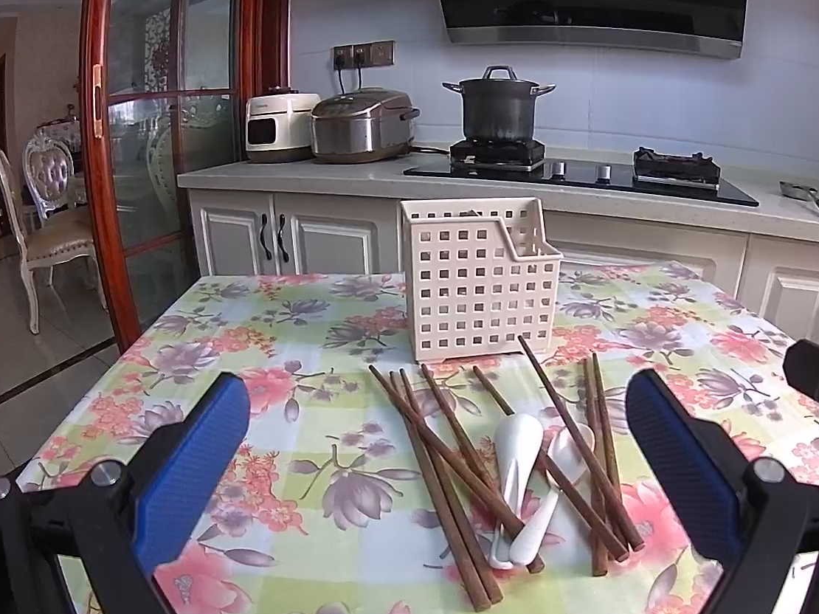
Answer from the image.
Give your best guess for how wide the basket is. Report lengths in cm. 14.7
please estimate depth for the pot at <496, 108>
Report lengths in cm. 108.3
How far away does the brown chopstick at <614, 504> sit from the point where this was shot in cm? 24.2
